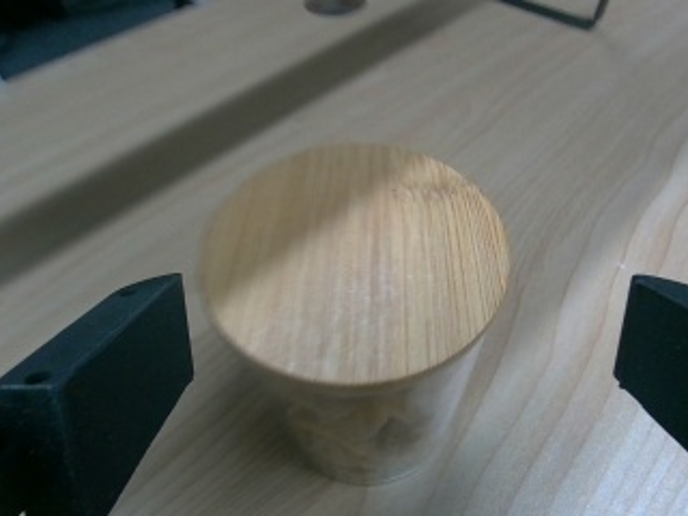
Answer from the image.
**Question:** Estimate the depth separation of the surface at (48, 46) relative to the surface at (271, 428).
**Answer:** 143.0 centimetres

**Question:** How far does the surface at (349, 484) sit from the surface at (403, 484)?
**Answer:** 2.2 centimetres

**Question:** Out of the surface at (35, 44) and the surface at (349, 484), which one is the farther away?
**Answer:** the surface at (35, 44)

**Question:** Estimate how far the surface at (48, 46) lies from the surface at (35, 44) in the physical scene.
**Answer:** 5.2 centimetres

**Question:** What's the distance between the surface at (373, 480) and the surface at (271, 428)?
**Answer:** 5.1 centimetres

